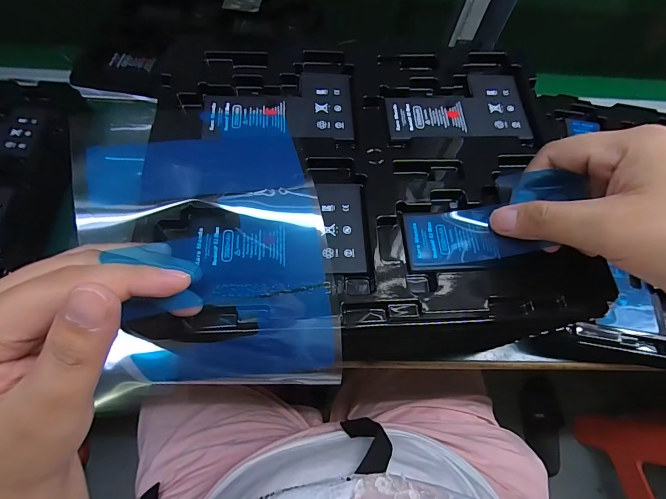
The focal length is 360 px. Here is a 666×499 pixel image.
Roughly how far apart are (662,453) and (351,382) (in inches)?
30.95

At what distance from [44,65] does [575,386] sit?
4.375 ft

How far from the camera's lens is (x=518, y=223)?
0.645 feet

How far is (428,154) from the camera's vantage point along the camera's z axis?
244mm

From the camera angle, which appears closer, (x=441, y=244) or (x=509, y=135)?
(x=441, y=244)

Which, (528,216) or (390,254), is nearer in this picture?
(528,216)

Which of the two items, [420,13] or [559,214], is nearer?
[559,214]

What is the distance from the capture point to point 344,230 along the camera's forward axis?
219mm

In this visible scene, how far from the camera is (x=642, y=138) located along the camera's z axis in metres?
0.16

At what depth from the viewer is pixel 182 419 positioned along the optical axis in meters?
0.48

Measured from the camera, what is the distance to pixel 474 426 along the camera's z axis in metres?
0.46

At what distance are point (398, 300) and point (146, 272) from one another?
125 millimetres

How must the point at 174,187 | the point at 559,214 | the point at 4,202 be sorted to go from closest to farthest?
the point at 559,214 < the point at 174,187 < the point at 4,202

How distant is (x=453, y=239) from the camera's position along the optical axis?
0.22 m

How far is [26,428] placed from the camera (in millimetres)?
133

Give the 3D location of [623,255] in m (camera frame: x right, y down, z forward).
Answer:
(0.127, 0.003, 0.159)

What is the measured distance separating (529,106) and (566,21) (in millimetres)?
498

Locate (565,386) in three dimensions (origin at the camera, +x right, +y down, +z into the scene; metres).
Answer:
(0.661, 0.390, 1.037)

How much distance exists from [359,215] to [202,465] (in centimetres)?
37.5

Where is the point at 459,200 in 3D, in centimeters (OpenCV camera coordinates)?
(8.0, -3.1, 23.1)

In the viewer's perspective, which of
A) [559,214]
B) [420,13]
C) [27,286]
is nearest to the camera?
[27,286]

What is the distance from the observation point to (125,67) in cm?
44.8

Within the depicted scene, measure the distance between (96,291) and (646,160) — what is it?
22.6 centimetres
